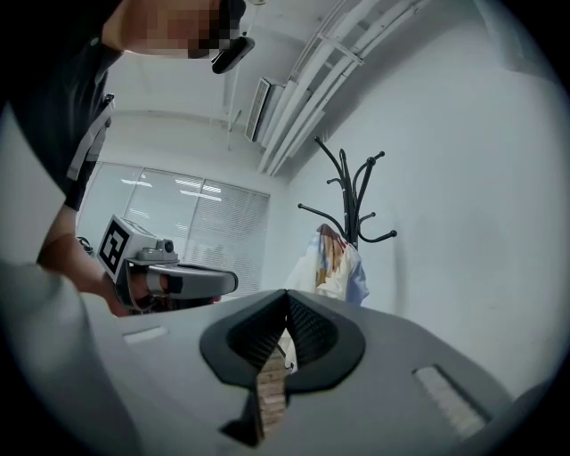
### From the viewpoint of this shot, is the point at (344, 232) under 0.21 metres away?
no

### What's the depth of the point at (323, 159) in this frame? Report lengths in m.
The depth is 1.457 metres.

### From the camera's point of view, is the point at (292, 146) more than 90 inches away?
no

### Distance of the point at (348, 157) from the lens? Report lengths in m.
Around 1.075 metres.

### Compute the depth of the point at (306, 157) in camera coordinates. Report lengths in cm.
About 192.5 centimetres.

